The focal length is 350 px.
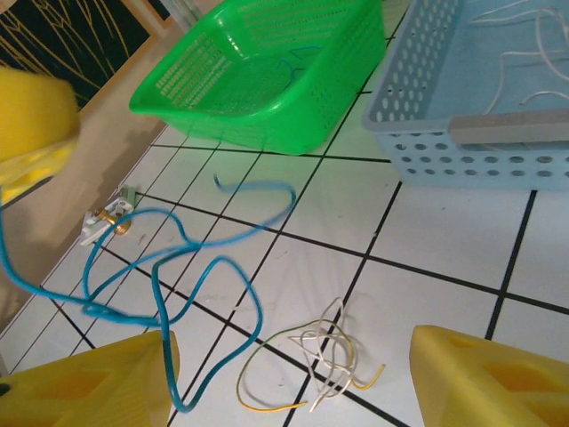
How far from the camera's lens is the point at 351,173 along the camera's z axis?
0.35 metres

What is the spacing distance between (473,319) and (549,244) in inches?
2.76

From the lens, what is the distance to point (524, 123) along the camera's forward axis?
0.19m

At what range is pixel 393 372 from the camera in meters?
0.23

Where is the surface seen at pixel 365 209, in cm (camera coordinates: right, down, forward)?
(7.4, -0.7, 31.7)

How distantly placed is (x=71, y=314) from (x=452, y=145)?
19.59 inches

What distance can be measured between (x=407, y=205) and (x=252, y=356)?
181 mm

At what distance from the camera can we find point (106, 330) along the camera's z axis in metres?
0.41

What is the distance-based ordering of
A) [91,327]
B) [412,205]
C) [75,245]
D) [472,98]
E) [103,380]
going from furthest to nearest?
1. [75,245]
2. [91,327]
3. [472,98]
4. [412,205]
5. [103,380]

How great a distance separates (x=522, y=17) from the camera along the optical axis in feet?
1.13

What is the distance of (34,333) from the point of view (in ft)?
1.61

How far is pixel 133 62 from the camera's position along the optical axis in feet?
2.25

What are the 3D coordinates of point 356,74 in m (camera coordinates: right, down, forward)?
(0.080, -0.159, 0.388)

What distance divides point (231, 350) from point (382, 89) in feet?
0.82

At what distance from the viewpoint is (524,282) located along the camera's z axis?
0.22 meters

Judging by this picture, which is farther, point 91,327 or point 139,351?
point 91,327

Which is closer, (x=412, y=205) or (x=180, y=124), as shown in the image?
(x=412, y=205)

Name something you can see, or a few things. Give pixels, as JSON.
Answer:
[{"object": "blue cable", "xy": [156, 294]}]
